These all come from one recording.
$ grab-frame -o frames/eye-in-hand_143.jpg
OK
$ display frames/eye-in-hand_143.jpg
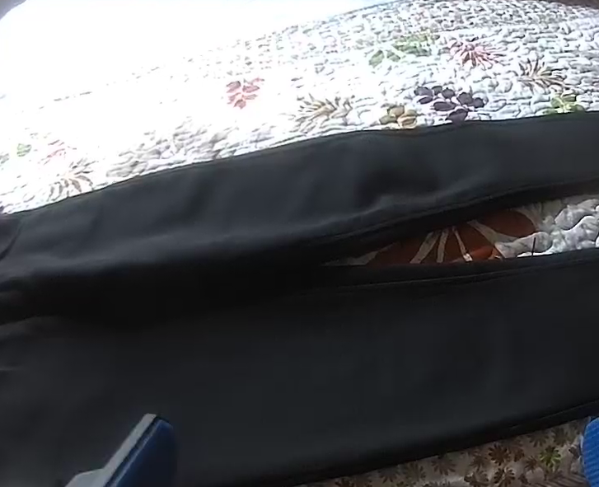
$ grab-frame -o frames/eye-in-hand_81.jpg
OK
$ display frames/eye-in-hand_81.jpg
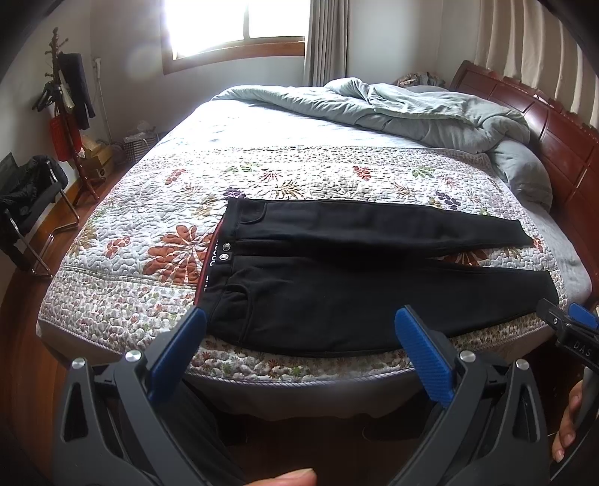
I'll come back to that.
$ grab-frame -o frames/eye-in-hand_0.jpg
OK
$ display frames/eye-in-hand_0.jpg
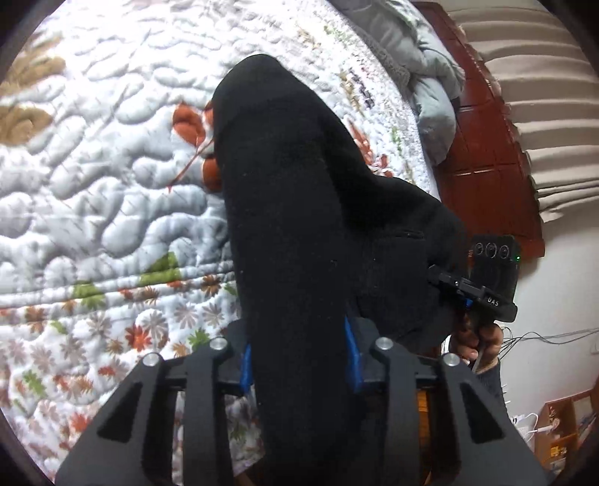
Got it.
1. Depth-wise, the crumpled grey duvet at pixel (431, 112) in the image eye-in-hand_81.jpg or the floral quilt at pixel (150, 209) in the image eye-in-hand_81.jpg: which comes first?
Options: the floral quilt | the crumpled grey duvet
the floral quilt
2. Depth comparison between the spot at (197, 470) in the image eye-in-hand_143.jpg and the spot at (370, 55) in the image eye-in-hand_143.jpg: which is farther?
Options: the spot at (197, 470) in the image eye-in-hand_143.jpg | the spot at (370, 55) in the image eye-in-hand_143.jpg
the spot at (370, 55) in the image eye-in-hand_143.jpg
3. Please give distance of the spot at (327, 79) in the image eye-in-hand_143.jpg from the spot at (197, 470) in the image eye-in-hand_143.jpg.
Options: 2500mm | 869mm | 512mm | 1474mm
512mm
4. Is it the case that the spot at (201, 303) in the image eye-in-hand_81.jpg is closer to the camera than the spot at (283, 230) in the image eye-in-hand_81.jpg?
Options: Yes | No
Yes
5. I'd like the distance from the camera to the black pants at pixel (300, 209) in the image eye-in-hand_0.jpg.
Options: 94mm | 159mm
94mm
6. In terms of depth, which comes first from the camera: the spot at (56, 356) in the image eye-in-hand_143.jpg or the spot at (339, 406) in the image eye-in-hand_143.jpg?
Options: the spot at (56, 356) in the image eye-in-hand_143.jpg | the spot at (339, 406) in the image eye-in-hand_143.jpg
the spot at (339, 406) in the image eye-in-hand_143.jpg
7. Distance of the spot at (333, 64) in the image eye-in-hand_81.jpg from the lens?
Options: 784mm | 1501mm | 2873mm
1501mm
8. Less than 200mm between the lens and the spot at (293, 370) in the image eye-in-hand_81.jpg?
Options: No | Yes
No
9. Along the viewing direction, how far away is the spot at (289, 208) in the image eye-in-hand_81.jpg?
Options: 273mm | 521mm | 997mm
521mm
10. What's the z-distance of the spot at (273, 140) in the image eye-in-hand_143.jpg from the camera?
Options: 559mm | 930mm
559mm
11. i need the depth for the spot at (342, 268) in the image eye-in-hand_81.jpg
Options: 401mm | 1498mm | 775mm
401mm
